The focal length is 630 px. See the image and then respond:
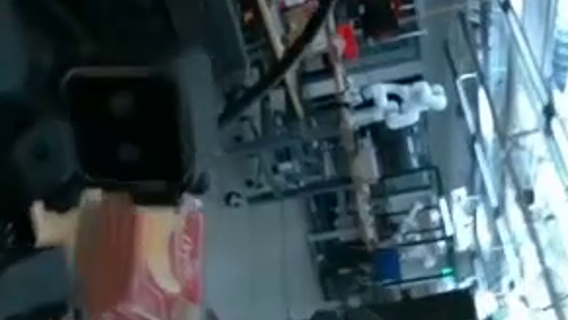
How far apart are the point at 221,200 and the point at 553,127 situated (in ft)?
8.63

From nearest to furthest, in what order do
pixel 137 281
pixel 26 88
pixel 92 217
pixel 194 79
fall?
pixel 26 88 → pixel 194 79 → pixel 137 281 → pixel 92 217

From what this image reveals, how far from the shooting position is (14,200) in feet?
0.69

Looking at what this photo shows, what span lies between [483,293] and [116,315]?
481.7 cm

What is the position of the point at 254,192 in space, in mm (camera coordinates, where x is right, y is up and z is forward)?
(-209, -238, 4529)

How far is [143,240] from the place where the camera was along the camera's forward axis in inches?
23.86

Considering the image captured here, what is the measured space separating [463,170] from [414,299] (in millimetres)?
1113

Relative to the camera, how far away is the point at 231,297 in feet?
13.56

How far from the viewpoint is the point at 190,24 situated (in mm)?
278

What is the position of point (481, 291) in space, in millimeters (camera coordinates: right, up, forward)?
(1570, -1053, 4982)

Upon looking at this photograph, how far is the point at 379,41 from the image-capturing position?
5.02 m

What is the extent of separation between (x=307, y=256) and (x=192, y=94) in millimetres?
5218

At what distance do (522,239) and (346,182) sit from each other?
64.30 inches

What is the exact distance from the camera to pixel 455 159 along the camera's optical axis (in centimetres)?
515.8

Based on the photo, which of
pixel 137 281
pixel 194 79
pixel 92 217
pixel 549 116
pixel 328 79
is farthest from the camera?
pixel 549 116

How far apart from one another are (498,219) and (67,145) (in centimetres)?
519.3

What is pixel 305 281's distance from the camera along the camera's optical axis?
17.398 ft

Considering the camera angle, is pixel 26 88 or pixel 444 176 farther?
pixel 444 176

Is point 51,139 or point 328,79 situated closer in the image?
point 51,139

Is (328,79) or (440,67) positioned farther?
(440,67)

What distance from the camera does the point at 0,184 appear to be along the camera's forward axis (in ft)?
0.68

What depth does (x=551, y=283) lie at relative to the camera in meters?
4.76

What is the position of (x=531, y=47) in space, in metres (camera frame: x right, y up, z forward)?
(1.902, 0.849, 4.988)
